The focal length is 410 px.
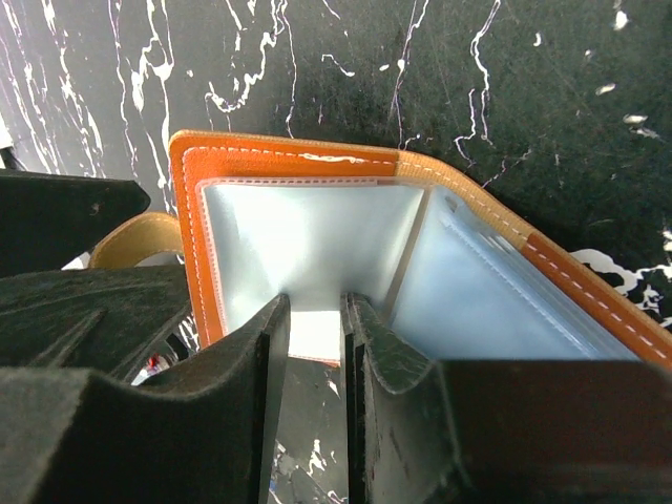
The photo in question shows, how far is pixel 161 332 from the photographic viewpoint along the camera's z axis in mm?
134

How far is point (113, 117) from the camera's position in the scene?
9.63 inches

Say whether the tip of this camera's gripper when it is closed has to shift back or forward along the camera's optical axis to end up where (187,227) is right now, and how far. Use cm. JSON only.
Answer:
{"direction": "back", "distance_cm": 2.3}

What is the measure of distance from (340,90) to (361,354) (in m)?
0.077

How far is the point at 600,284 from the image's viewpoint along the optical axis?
3.42 inches

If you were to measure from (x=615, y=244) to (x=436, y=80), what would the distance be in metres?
0.055

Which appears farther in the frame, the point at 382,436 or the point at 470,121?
the point at 470,121

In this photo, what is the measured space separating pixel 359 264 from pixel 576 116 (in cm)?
7.2

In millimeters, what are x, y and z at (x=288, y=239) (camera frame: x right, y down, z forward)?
(-15, -5, 127)

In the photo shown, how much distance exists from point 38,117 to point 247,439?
409 millimetres

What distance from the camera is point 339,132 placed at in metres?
0.129

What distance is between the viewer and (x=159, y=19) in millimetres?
172

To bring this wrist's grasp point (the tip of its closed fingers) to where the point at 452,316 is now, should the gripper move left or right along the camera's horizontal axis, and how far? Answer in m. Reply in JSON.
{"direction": "right", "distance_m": 0.037}

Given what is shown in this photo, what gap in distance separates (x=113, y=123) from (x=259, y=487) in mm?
239

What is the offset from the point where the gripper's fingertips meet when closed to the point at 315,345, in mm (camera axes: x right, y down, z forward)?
(0, 19, 15)

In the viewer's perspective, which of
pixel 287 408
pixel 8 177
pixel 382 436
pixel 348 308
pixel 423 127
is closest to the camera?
pixel 382 436

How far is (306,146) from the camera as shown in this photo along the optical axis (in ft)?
0.355

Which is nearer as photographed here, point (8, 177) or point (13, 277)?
point (13, 277)

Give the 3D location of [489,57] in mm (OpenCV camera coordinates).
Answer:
(34, -44, 90)

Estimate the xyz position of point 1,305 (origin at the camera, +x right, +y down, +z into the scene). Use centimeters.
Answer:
(-8.3, 1.2, 10.1)

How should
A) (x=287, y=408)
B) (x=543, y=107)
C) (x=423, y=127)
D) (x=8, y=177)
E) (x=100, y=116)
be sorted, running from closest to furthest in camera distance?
1. (x=543, y=107)
2. (x=423, y=127)
3. (x=8, y=177)
4. (x=287, y=408)
5. (x=100, y=116)

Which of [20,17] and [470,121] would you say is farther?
[20,17]

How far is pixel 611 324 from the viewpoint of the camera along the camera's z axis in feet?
0.286

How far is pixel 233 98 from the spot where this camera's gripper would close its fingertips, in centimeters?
8.4

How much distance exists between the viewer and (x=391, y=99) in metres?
0.112

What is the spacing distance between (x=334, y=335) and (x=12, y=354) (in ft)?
0.325

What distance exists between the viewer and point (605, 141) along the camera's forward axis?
3.22 inches
